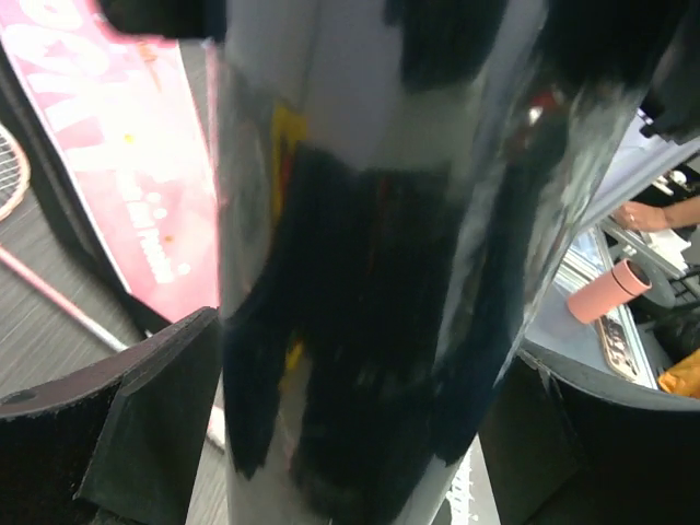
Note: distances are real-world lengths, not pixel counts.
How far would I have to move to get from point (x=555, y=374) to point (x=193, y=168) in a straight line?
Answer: 51.9 cm
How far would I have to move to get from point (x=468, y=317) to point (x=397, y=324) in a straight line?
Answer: 1.2 cm
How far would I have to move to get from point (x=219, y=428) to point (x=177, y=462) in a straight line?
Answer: 27.7 cm
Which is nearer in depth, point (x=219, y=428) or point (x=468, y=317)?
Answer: point (x=468, y=317)
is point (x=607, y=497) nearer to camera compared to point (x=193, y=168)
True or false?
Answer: true
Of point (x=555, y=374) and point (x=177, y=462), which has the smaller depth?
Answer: point (x=555, y=374)
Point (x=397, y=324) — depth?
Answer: 6.8 cm
